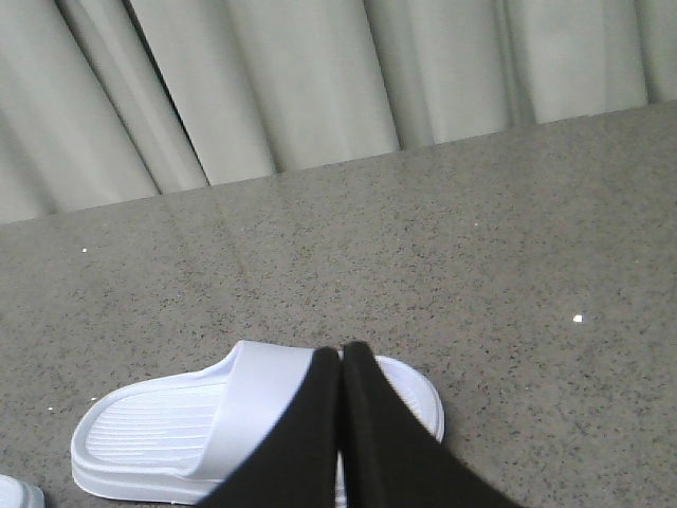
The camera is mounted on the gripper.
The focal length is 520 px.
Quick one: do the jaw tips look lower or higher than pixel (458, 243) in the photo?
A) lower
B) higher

A) lower

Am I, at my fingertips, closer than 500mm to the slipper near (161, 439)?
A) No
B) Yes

B) Yes

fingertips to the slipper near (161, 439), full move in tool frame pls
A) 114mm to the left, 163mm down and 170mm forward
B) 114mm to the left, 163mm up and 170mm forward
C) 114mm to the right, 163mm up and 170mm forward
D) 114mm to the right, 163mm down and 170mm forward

A) 114mm to the left, 163mm down and 170mm forward

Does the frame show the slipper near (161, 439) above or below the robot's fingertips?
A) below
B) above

A) below

